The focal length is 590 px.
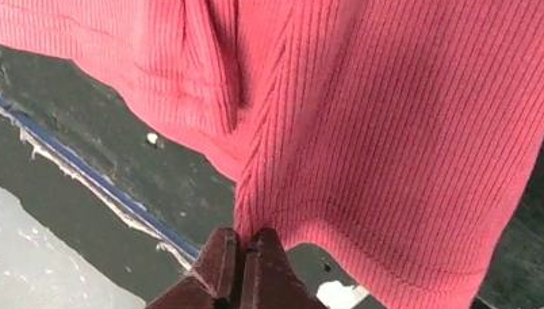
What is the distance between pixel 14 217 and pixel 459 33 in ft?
0.830

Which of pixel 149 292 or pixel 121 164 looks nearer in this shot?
pixel 121 164

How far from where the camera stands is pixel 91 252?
282 millimetres

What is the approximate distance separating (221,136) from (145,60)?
0.032 meters

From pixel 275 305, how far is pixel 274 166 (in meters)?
0.052

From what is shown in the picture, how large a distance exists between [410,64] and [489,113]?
2.1cm

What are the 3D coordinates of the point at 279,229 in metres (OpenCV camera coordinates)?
(0.002, 0.020, 0.152)

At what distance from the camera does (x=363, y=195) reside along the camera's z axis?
15.4 cm

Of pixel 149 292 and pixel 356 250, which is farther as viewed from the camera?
pixel 149 292

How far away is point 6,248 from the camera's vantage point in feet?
1.069

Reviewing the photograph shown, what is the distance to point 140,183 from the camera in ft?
0.791

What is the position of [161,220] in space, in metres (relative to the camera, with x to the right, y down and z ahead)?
(-0.046, 0.028, 0.246)

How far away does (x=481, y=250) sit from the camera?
14.6 centimetres

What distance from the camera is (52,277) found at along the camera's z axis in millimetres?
316

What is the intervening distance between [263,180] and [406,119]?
0.038 meters

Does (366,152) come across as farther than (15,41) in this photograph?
No

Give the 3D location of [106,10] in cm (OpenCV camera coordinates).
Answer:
(-5.1, -4.5, 18.3)

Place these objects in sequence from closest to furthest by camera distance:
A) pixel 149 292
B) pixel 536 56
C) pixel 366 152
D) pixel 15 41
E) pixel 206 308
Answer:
pixel 206 308
pixel 536 56
pixel 366 152
pixel 15 41
pixel 149 292

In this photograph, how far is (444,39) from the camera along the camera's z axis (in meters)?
0.132

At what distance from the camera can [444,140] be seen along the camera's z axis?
139 mm

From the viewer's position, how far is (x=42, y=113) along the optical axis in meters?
0.251

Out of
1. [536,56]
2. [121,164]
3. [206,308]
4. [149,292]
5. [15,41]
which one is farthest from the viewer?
[149,292]
